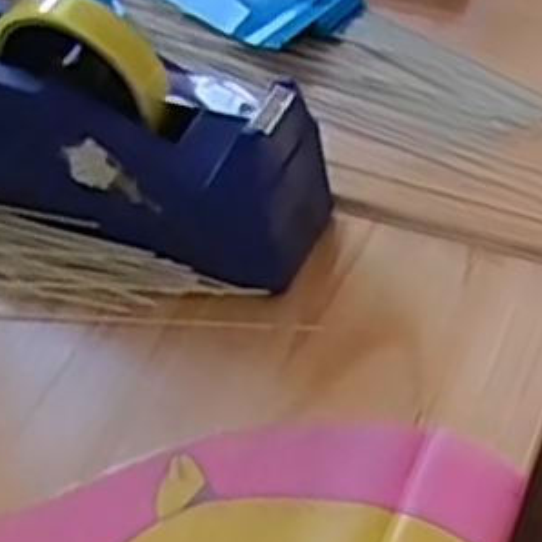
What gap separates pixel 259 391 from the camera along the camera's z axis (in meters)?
0.585

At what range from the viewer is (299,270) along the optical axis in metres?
0.584

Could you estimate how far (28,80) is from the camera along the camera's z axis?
567mm

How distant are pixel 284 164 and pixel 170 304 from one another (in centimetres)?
9.6

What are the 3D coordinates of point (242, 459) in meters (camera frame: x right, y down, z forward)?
(-0.013, 0.087, 0.534)

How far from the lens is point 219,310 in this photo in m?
0.588

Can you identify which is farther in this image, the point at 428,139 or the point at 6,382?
the point at 428,139

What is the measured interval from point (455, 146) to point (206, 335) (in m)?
0.178

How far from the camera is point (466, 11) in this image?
2.371ft

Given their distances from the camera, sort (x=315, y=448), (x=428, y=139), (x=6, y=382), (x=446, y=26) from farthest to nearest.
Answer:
(x=446, y=26) > (x=428, y=139) > (x=6, y=382) > (x=315, y=448)

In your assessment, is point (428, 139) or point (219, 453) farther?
point (428, 139)

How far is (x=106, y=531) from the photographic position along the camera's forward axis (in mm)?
508

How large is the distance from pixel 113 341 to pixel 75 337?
0.019 meters

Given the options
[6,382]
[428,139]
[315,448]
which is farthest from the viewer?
[428,139]

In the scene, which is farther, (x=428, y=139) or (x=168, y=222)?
(x=428, y=139)

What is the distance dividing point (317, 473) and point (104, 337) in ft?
0.447

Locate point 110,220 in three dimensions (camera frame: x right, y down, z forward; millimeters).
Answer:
(-81, -25, 599)

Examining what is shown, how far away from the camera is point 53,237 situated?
0.611 metres

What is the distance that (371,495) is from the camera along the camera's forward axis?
52.1 cm

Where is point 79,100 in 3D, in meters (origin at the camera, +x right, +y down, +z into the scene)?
(-0.090, -0.080, 0.566)

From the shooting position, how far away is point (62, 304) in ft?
1.964

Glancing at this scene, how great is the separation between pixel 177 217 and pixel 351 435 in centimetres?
14.0
